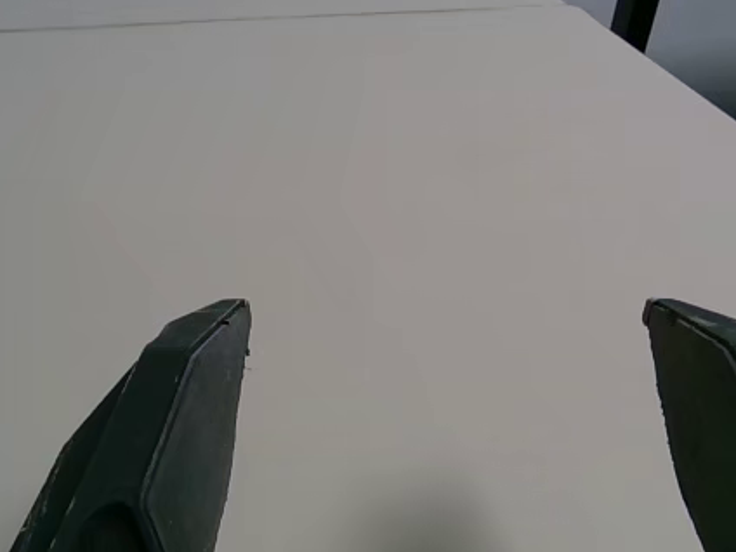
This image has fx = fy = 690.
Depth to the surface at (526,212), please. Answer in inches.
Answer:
10.2 inches
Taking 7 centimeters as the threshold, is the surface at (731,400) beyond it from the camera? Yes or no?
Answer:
yes
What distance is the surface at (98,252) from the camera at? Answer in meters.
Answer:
0.240 meters
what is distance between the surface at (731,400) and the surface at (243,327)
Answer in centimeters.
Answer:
7.8 centimeters
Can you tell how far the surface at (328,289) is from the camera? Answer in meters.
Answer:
0.223 meters
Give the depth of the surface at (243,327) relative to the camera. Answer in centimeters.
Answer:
12.1 centimeters
